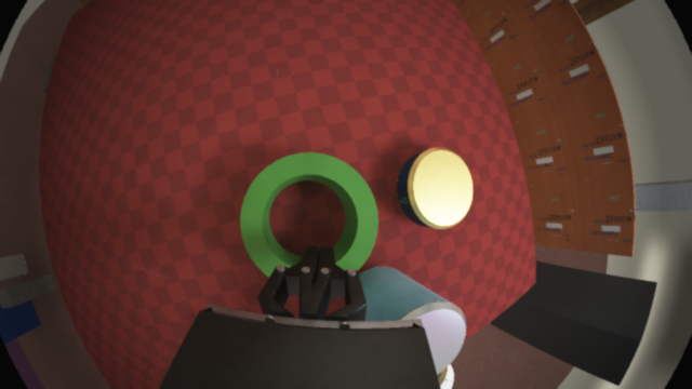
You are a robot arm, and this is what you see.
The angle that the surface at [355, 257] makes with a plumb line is 90 degrees.
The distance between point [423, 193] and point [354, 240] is 0.08 meters.
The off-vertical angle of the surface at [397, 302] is 0 degrees.
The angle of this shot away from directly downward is 12 degrees.
